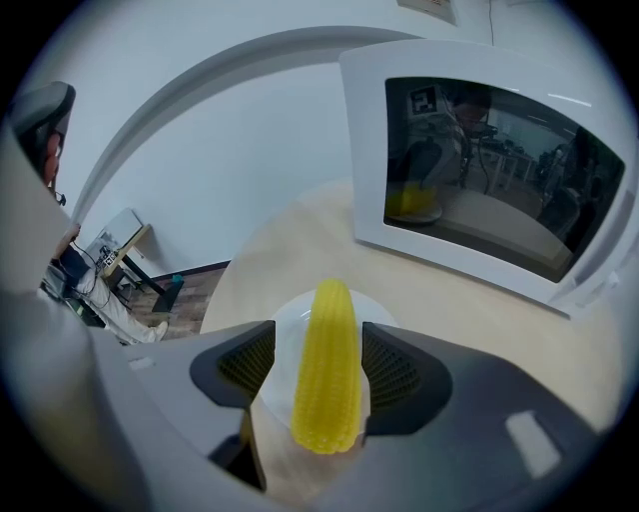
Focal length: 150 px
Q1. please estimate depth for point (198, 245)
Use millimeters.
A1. ~1206 mm

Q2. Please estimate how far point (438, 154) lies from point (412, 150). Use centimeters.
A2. ~2.6 cm

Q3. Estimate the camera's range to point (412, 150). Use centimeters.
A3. ~12.1 cm

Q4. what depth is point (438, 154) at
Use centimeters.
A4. ~10.8 cm

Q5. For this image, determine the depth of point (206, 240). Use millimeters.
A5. ~1182 mm

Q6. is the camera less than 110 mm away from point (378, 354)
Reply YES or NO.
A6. YES

